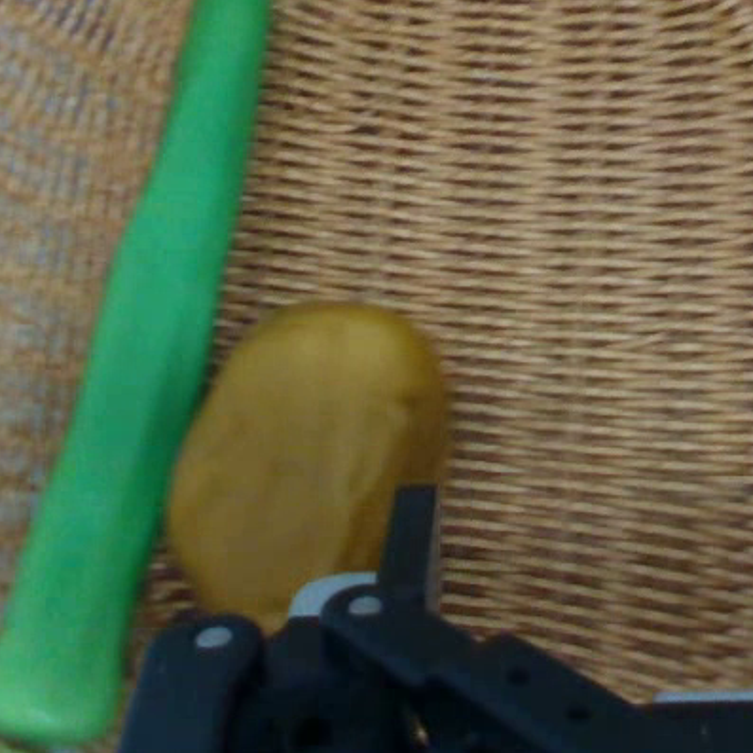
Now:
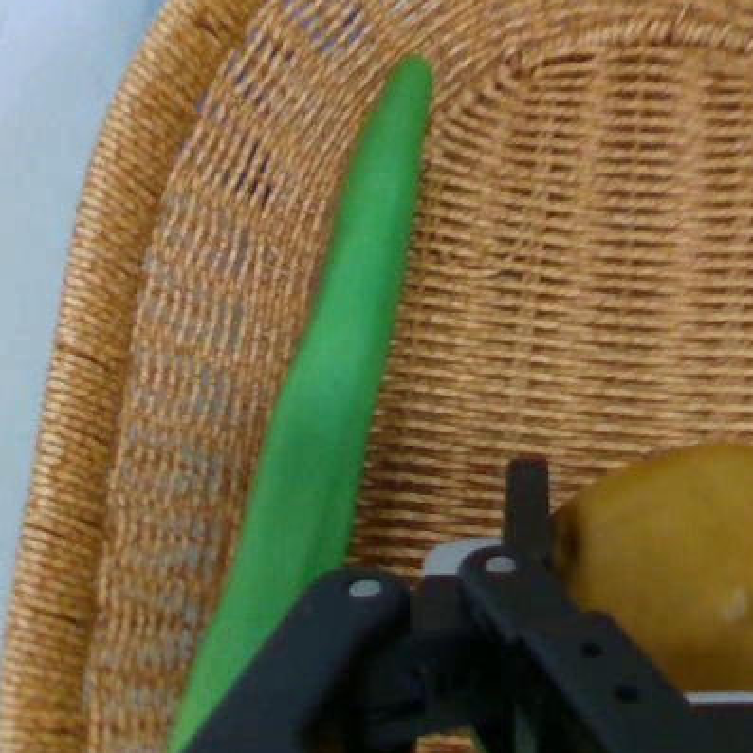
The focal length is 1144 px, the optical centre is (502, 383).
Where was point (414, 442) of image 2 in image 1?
[272, 300]
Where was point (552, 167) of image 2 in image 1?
[409, 21]
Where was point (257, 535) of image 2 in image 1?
[101, 386]
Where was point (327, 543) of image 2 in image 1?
[177, 395]
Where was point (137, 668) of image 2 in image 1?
out of view
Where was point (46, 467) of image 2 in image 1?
out of view
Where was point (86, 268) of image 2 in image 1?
out of view
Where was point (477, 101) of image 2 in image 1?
out of view
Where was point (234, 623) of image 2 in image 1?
[77, 473]
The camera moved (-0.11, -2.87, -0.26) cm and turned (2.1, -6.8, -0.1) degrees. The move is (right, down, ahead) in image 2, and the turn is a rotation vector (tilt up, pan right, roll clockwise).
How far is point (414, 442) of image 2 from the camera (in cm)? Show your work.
In image 1: (272, 300)
Lens distortion: small
Corrected for the turn = (272, 300) rotated by (-2.1, 6.8, 0.1) degrees = (411, 343)
Disparity in y = 343 - 442 = -99 px
Pixels from centre = 343 - 383 = -40 px
Depth = (focal length · move down - pixels from centre · move ahead) / disparity = (1144 · (-2.87) - (-40) · (-0.26)) / (-99) = (-3283.28 - 10.4) / (-99) = -3293.68 / (-99) = 33.3 cm
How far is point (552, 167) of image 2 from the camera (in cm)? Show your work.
In image 1: (409, 21)
Lens distortion: small
Corrected for the turn = (409, 21) rotated by (-2.1, 6.8, 0.1) degrees = (546, 67)
Disparity in y = 67 - 167 = -100 px
Pixels from centre = 67 - 383 = -316 px
Depth = (focal length · move down - pixels from centre · move ahead) / disparity = (1144 · (-2.87) - (-316) · (-0.26)) / (-100) = (-3283.28 - 82.16) / (-100) = -3365.44 / (-100) = 33.7 cm
